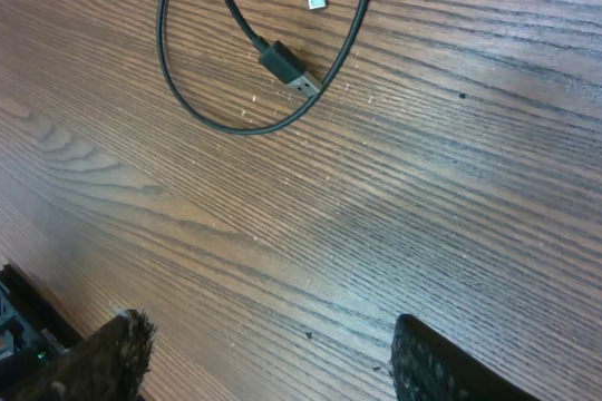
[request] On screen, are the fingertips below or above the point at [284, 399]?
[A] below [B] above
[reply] B
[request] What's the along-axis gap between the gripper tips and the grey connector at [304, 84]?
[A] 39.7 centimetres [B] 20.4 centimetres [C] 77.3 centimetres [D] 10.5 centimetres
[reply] D
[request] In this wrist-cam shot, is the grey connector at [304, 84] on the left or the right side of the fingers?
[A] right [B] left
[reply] A
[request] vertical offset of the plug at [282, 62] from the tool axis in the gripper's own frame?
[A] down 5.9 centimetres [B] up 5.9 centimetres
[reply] B
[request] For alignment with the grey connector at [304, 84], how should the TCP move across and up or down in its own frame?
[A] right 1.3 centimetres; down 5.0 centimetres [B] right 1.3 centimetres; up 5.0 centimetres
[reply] B
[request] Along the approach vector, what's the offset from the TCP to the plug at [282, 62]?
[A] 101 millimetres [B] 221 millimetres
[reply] A
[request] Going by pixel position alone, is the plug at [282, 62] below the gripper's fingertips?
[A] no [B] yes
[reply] A
